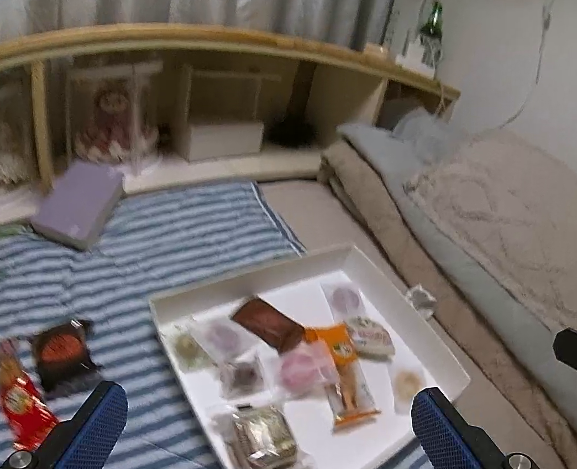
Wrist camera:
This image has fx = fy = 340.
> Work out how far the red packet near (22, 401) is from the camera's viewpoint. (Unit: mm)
Around 239 millimetres.
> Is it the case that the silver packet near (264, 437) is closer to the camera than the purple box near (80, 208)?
Yes.
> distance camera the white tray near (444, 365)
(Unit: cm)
Around 41.0 centimetres.
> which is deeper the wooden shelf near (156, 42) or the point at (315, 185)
The point at (315, 185).
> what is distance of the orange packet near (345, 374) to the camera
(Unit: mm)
Around 373 millimetres.
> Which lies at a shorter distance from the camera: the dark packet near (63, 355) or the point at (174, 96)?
The dark packet near (63, 355).
